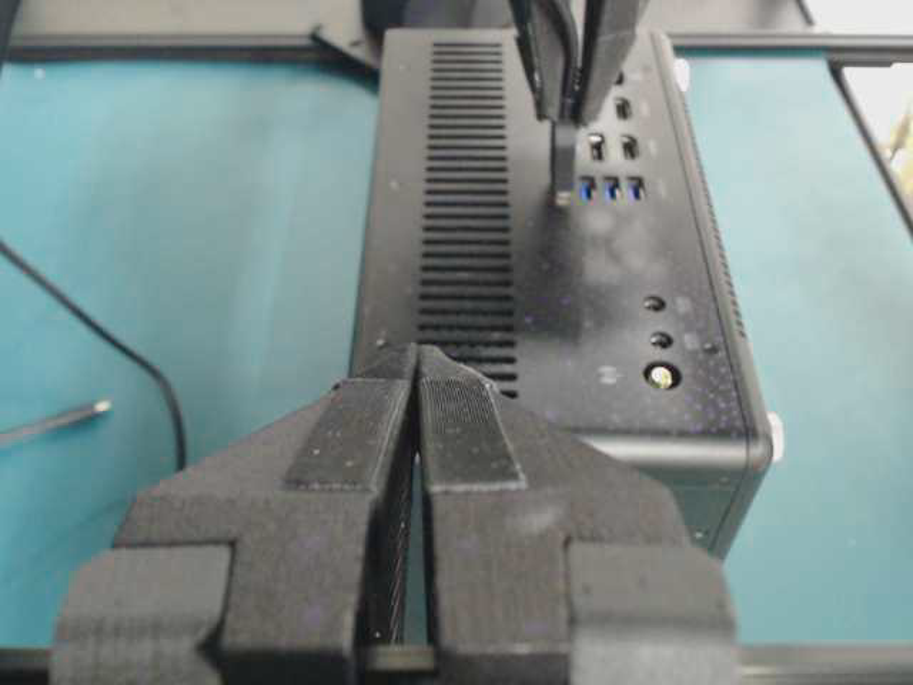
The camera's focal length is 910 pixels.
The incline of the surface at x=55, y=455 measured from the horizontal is 0 deg.
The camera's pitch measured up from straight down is 40 deg.
